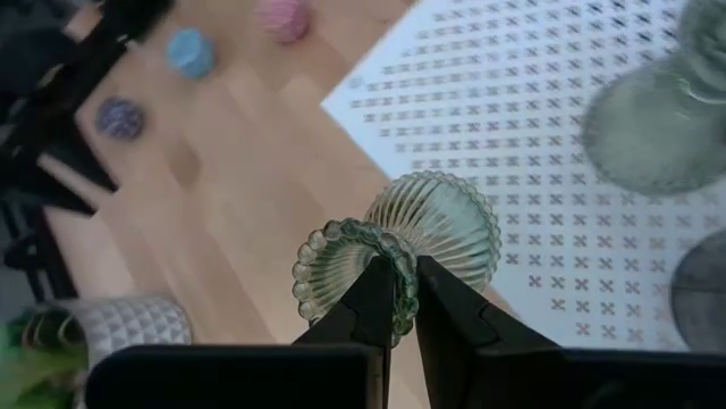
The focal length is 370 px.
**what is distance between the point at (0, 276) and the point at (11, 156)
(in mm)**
485

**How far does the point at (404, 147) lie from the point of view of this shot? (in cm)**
24.9

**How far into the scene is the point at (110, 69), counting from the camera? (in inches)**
24.9

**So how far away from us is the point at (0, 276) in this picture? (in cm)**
60.1

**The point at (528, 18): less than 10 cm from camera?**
no

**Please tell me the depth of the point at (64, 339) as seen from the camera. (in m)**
0.348

